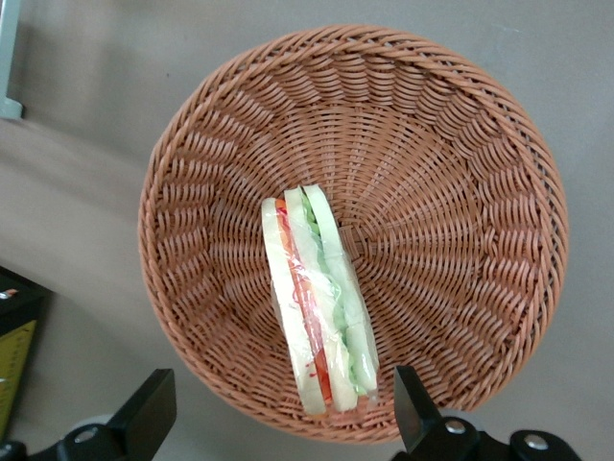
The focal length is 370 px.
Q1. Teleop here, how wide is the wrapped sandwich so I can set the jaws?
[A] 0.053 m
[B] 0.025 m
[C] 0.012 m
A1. [A] 0.053 m

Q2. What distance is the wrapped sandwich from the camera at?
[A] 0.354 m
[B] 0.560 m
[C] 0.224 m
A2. [C] 0.224 m

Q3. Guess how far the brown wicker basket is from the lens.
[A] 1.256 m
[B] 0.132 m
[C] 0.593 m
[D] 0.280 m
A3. [D] 0.280 m

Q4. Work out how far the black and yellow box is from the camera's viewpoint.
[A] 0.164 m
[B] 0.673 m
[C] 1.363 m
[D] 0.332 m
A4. [D] 0.332 m

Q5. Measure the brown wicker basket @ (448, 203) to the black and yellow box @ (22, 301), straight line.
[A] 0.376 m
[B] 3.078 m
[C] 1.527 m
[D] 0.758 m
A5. [A] 0.376 m

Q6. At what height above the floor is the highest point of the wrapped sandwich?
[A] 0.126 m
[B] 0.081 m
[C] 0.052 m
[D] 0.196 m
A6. [A] 0.126 m

